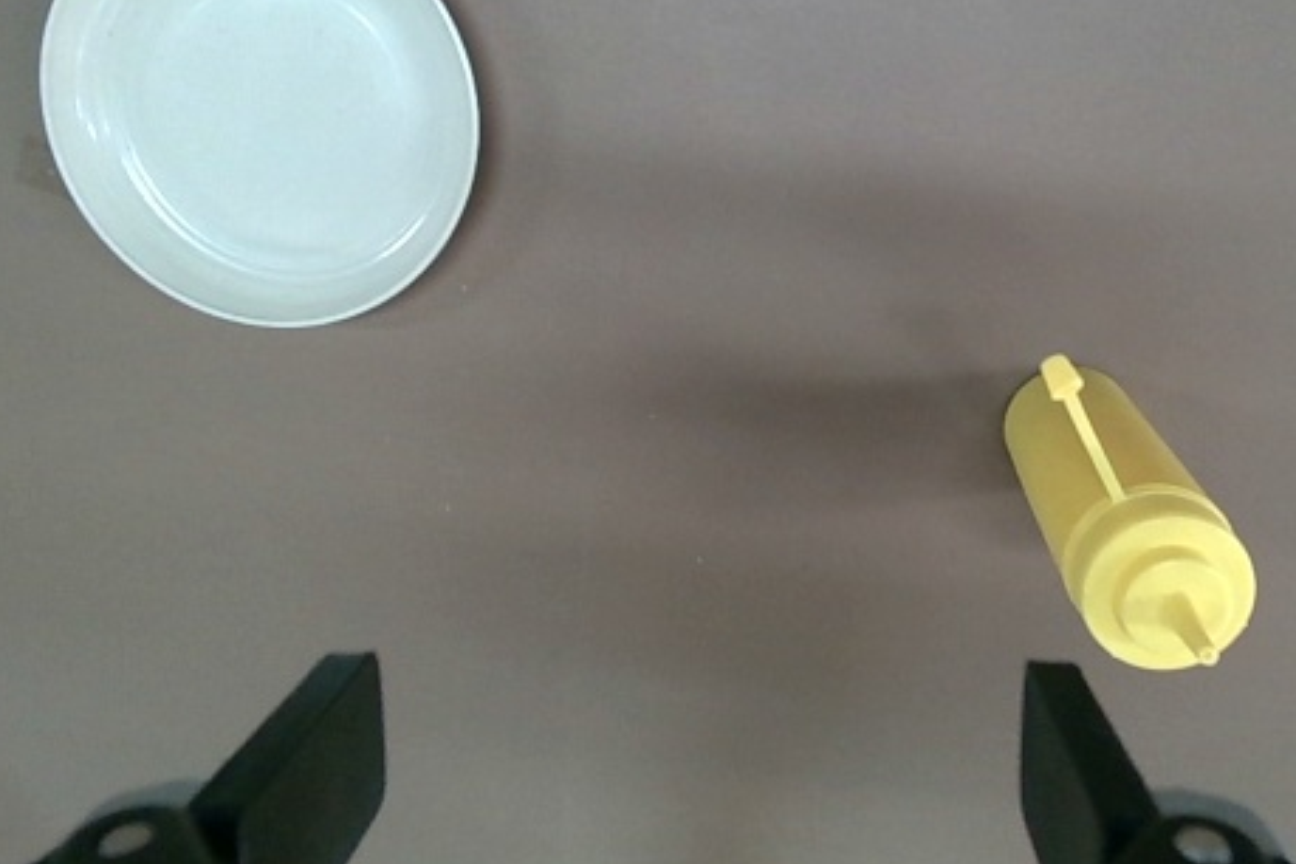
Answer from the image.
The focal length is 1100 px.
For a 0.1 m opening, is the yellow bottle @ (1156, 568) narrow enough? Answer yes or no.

Yes.

